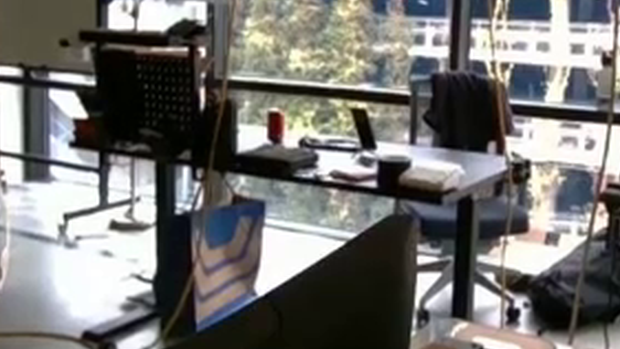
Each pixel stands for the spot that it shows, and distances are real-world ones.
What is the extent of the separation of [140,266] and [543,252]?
2.032 metres

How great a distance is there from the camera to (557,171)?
3.282 metres

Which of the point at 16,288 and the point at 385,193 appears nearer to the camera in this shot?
the point at 385,193

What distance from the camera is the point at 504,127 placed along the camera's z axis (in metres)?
3.095

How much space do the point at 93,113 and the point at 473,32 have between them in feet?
5.685

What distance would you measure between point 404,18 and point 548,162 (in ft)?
3.379

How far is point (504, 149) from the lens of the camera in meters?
3.058

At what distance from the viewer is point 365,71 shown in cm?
374.6

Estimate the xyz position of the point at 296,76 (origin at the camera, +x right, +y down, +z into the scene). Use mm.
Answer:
(-57, -537, 3965)

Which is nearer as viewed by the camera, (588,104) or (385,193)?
(385,193)

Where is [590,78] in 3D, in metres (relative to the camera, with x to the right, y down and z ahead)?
(1.304, -0.444, 3.146)

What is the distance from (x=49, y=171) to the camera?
16.880 feet

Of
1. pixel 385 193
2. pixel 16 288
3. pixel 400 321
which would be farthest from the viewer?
pixel 16 288

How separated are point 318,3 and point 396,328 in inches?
151.90

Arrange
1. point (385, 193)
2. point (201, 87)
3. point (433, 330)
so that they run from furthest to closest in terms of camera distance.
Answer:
point (201, 87) → point (385, 193) → point (433, 330)

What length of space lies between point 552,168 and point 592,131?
0.265 metres

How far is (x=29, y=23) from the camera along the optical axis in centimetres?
392.5

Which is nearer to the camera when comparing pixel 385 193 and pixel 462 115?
pixel 385 193

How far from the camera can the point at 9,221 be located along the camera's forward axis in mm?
4664

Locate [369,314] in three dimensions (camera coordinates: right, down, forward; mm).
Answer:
(7, 15, 77)

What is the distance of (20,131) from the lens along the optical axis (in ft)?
16.973

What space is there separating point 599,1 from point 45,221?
3.422m

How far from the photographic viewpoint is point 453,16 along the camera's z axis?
3.441m
